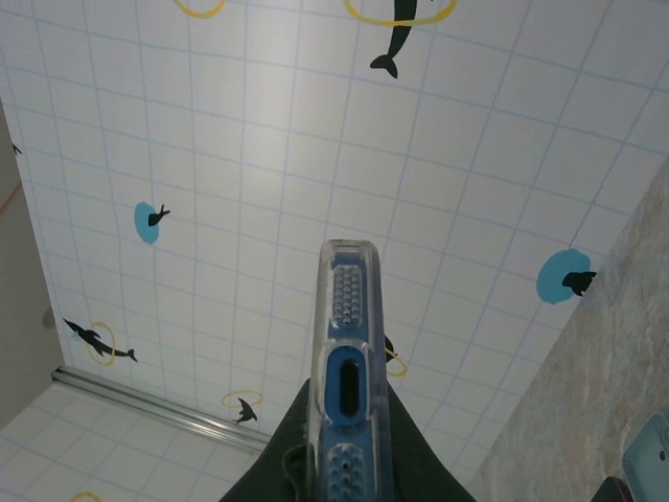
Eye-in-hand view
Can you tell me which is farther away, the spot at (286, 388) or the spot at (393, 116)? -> The spot at (286, 388).
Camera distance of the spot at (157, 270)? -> Around 74.5 centimetres.
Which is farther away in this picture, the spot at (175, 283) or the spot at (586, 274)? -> The spot at (175, 283).
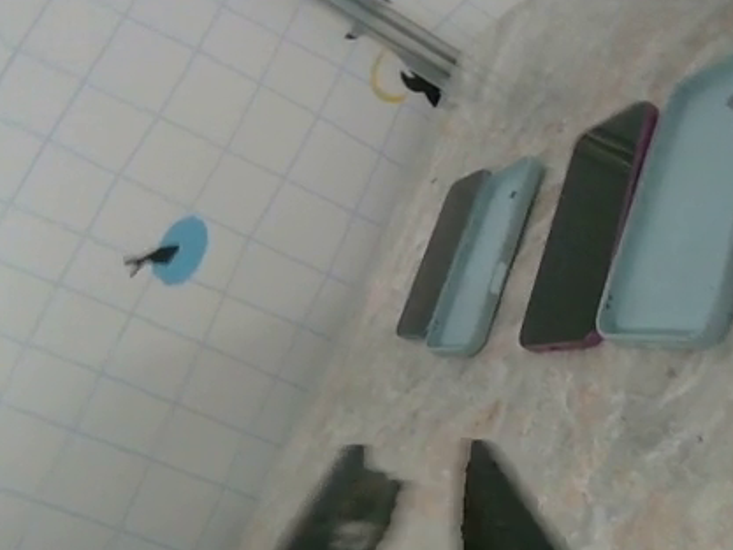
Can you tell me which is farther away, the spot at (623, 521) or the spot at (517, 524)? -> The spot at (623, 521).
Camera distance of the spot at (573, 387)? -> Around 34.0 centimetres.
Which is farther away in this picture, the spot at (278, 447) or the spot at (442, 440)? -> The spot at (278, 447).
